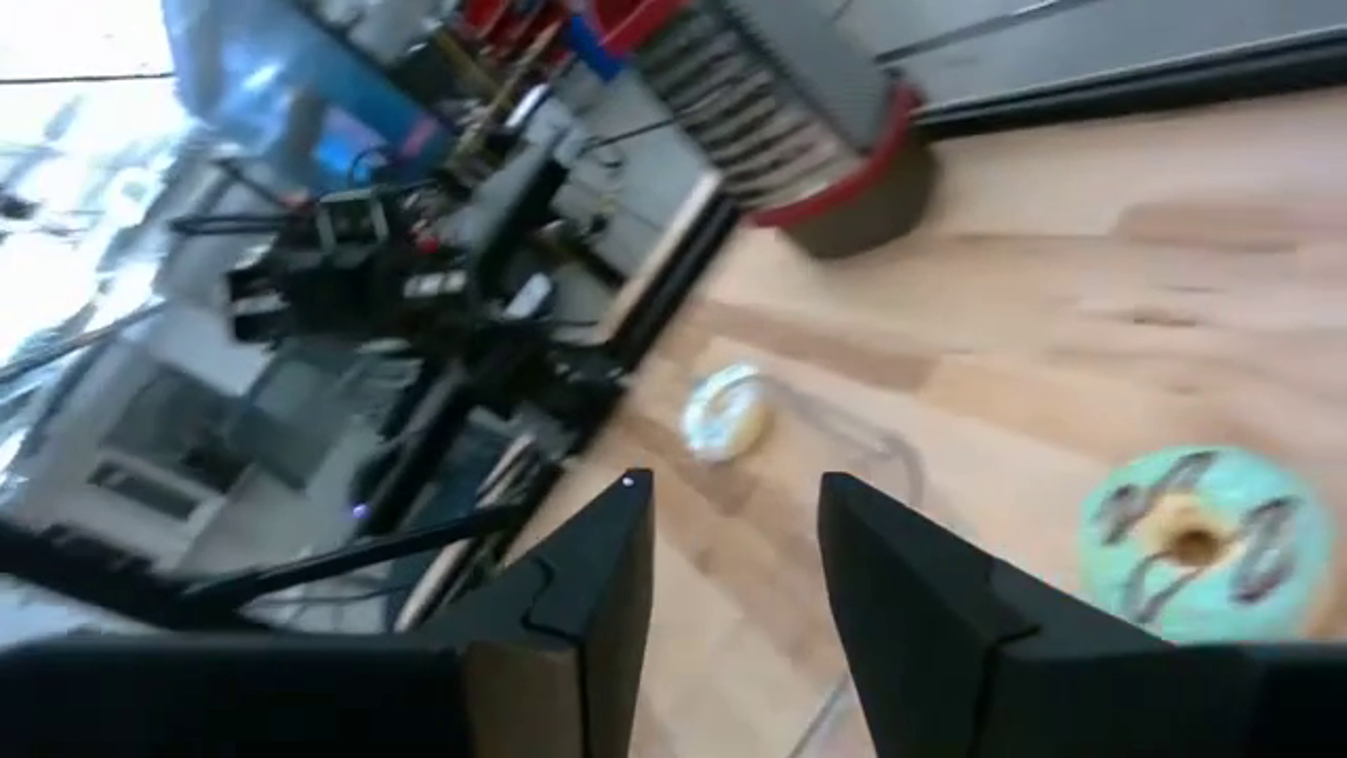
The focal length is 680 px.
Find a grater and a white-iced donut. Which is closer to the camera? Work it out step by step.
Grater: pixel (809, 116), depth ~ 47.6 cm
White-iced donut: pixel (729, 411), depth ~ 53.5 cm
Compare the depths: 47.6 < 53.5
Answer: grater
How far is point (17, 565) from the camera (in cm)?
56.1
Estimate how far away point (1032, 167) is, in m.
0.480
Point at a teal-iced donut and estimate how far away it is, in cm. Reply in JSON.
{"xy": [1183, 525], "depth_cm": 26.3}
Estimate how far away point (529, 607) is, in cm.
6.3
